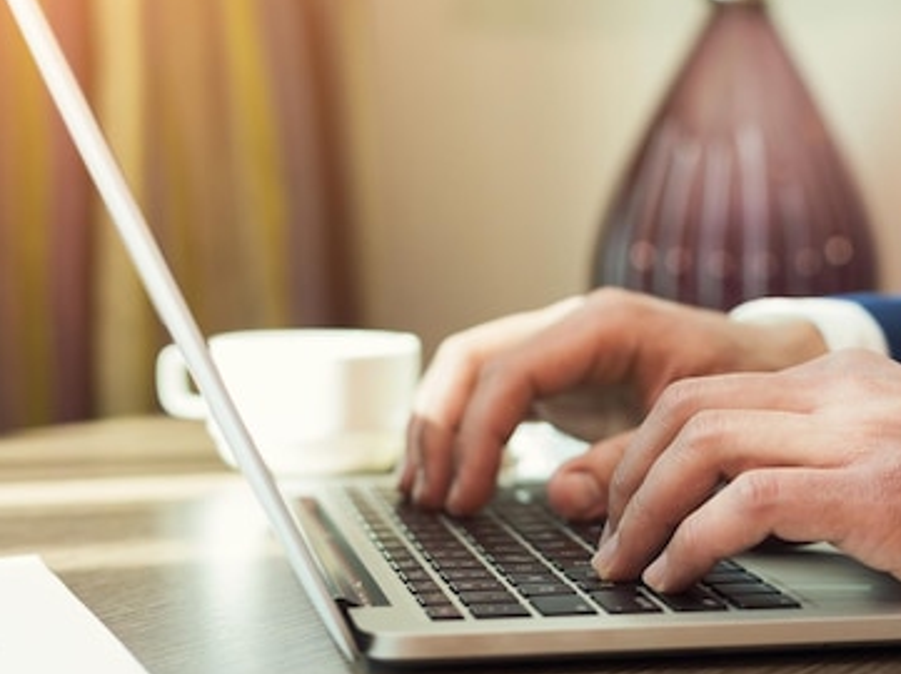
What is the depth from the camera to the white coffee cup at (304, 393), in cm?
101.7
